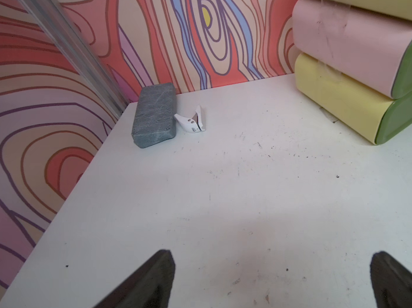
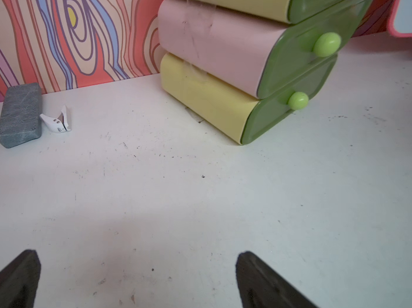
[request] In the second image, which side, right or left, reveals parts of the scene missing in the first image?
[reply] right
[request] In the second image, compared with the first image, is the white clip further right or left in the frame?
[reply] left
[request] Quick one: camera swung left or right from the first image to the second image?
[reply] right
